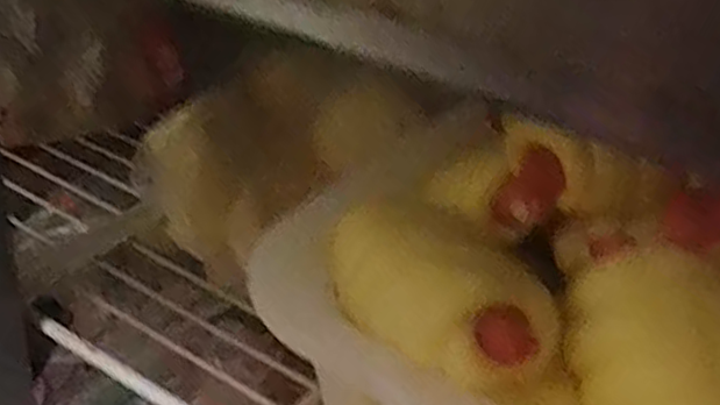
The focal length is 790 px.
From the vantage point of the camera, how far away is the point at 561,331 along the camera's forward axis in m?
0.252

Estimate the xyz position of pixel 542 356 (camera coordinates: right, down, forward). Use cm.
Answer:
(5.7, 4.8, 24.4)

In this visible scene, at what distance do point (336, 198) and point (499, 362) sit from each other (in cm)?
10.7

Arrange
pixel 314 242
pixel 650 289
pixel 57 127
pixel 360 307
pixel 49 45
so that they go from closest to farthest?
pixel 650 289 → pixel 360 307 → pixel 314 242 → pixel 49 45 → pixel 57 127

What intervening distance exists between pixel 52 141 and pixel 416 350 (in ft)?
1.415

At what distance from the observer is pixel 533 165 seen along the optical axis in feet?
0.922

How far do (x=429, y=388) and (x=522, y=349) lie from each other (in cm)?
3.2

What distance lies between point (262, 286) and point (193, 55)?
36.0 cm

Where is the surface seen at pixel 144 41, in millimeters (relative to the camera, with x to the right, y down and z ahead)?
(-156, -116, 572)

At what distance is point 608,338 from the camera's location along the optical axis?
239mm

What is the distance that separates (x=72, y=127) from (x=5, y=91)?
73 millimetres

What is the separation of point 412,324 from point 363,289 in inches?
1.26

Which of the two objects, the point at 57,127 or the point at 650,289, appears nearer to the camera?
the point at 650,289

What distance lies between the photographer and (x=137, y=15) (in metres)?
0.547

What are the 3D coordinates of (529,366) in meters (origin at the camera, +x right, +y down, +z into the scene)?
(0.052, 0.050, 0.243)

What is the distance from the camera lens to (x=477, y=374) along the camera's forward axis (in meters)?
0.240

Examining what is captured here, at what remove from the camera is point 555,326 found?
0.822 feet

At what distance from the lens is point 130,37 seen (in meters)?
0.562

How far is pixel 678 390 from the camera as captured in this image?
220 millimetres

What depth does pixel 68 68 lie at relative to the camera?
54.4 cm

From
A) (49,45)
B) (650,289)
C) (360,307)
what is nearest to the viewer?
(650,289)

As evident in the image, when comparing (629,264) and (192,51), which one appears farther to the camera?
(192,51)

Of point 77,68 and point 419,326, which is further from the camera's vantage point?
point 77,68
